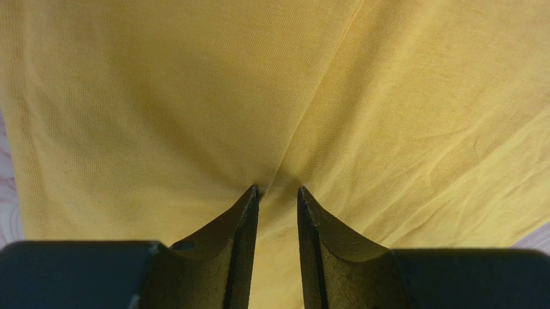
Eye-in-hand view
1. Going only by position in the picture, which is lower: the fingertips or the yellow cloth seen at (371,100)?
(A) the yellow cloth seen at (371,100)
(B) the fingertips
(B)
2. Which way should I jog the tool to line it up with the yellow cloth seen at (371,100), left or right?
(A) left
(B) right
(B)
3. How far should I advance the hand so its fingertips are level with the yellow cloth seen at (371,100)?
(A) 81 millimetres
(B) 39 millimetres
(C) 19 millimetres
(C)
